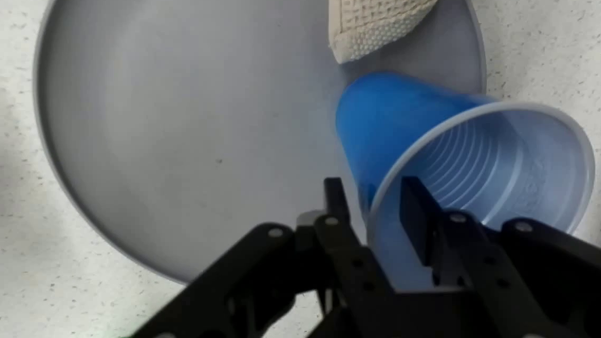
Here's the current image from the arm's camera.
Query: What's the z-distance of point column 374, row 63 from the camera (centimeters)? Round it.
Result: Approx. 23 cm
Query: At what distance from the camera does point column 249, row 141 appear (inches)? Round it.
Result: Approx. 10 in
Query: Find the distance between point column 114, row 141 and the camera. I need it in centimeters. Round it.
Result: Approx. 24 cm
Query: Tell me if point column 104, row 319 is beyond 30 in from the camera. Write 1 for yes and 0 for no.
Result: 0
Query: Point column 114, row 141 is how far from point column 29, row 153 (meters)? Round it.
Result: Approx. 0.05 m
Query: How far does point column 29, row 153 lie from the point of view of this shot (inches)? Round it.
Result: Approx. 9 in
